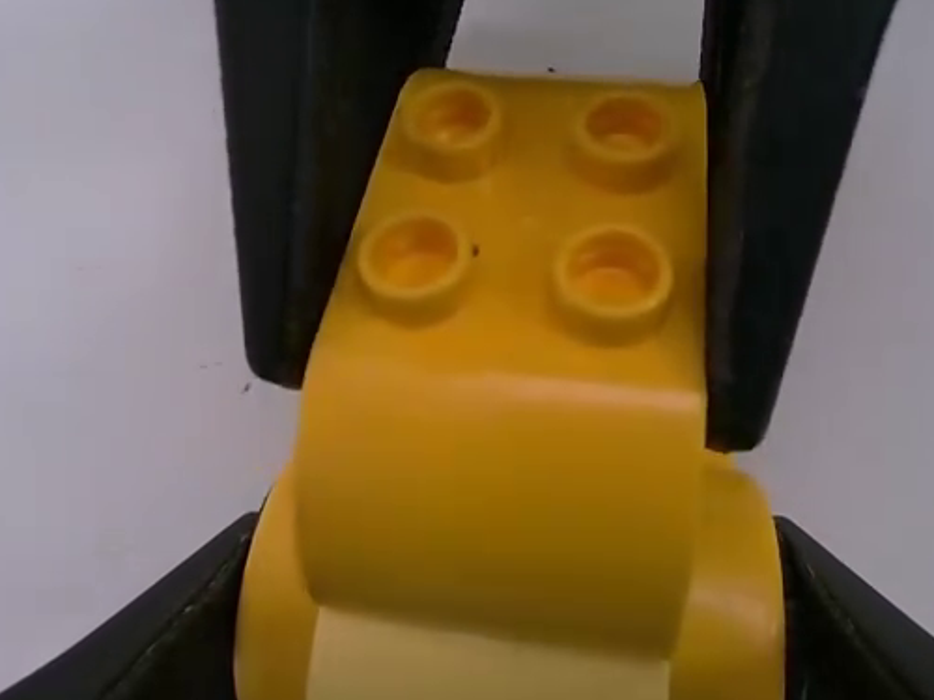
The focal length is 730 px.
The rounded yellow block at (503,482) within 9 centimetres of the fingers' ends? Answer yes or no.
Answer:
yes
